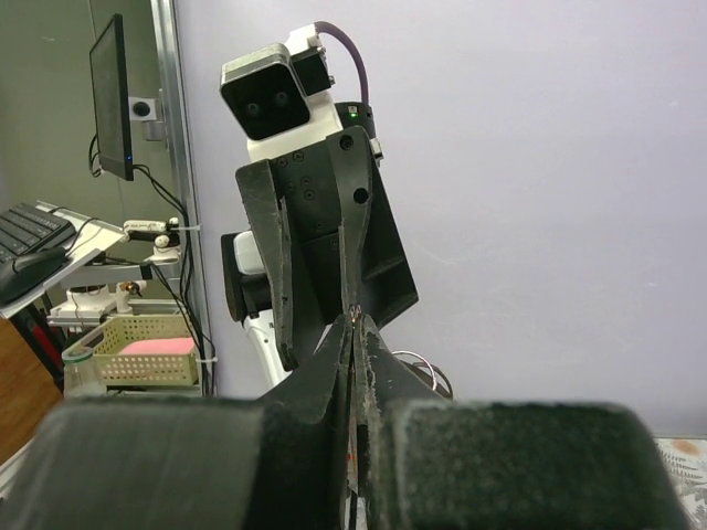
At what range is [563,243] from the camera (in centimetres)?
75.9

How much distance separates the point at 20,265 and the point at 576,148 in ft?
2.758

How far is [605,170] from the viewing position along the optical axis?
2.364 feet

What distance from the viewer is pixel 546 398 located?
2.772 ft

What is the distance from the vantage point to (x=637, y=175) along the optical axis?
0.720 m

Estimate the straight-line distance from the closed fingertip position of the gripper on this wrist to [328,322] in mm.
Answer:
104

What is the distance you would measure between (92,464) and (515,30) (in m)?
0.794

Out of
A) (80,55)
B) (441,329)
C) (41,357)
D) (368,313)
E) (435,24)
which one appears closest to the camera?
(368,313)

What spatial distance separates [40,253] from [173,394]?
17.71 inches

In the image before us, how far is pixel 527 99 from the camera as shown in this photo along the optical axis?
69.6 cm

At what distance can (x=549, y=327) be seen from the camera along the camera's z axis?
80.4 cm

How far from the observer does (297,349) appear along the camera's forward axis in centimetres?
18.7

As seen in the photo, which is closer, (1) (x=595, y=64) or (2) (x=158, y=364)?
(1) (x=595, y=64)

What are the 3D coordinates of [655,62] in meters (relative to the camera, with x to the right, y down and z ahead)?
(0.469, -0.327, 0.672)

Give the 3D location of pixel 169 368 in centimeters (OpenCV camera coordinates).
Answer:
(-40.6, 21.3, 93.0)

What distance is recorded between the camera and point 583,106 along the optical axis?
694 mm

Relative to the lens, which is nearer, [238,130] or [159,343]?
[238,130]

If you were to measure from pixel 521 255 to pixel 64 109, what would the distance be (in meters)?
2.399

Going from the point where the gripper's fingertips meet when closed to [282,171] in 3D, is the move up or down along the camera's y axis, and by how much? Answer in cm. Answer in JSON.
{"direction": "up", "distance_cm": 7.5}

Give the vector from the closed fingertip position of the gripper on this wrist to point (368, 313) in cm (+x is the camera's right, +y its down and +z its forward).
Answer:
(0.6, 0.2, 6.1)

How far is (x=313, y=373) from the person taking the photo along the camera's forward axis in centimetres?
9.2

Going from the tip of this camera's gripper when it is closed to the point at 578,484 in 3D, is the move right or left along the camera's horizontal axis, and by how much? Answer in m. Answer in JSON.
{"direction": "right", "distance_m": 0.016}

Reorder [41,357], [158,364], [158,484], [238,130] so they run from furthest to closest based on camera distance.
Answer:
[41,357]
[158,364]
[238,130]
[158,484]

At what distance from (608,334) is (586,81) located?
451mm

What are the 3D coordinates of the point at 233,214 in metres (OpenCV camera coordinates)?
(-0.219, -0.098, 0.766)

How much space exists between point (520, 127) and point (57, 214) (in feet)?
2.601

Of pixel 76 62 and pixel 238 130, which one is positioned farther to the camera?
pixel 76 62
